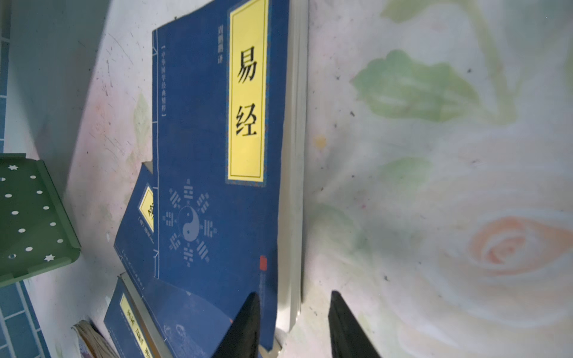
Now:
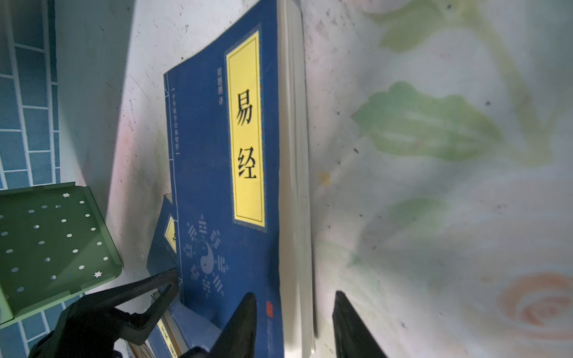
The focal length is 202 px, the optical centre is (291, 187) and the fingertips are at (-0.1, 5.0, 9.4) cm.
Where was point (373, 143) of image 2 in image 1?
[369, 106]
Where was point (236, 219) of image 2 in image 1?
[230, 179]
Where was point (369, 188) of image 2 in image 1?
[362, 150]
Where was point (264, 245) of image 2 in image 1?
[261, 201]
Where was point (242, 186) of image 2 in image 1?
[239, 144]
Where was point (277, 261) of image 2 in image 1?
[276, 212]
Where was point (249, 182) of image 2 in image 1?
[247, 139]
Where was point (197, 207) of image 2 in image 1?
[183, 172]
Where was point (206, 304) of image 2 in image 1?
[187, 274]
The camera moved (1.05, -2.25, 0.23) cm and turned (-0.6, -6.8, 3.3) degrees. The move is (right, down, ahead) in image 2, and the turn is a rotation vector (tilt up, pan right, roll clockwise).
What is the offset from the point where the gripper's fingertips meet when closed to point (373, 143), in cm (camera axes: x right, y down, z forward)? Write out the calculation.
Match in image 1: (369, 106)
Lens distortion: small
Corrected for the turn = (369, 106) rotated by (0.6, 6.8, -3.3) degrees = (393, 94)
Parallax in y = 94 - 143 = -49 px
Pixels from centre = 94 - 187 = -93 px
Depth = (focal length * move down - pixels from centre * move ahead) / parallax = (202 * (-2.25) - (-93) * 0.23) / (-49) = (-454.5 - (-21.39)) / (-49) = -433.11 / (-49) = 8.8 cm
Right of the camera = (x - centre x) * depth / focal length = (373 - 291) * 8.8 / 202 = 3.6 cm
Down from the camera = (y - centre y) * depth / focal length = (143 - 187) * 8.8 / 202 = -1.9 cm
From the fingertips = (right, down, depth) - fingertips = (3.6, -1.9, 8.8) - (-0.1, 5.0, 9.4) = (3.7, -6.9, -0.6) cm
Would the fingertips close on that exact spot? no
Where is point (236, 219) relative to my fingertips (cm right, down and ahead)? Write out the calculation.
Match in image 1: (230, 179)
Lens distortion: small
Corrected for the turn = (230, 179) rotated by (0.6, 6.8, -3.3) degrees = (255, 180)
Parallax in y = 180 - 219 = -39 px
Pixels from centre = 180 - 187 = -7 px
Depth = (focal length * move down - pixels from centre * move ahead) / parallax = (202 * (-2.25) - (-7) * 0.23) / (-39) = (-454.5 - (-1.61)) / (-39) = -452.89 / (-39) = 11.6 cm
Right of the camera = (x - centre x) * depth / focal length = (236 - 291) * 11.6 / 202 = -3.2 cm
Down from the camera = (y - centre y) * depth / focal length = (219 - 187) * 11.6 / 202 = 1.8 cm
From the fingertips = (right, down, depth) - fingertips = (-3.2, 1.8, 11.6) - (-0.1, 5.0, 9.4) = (-3.1, -3.2, 2.2) cm
Would the fingertips close on that exact spot? no
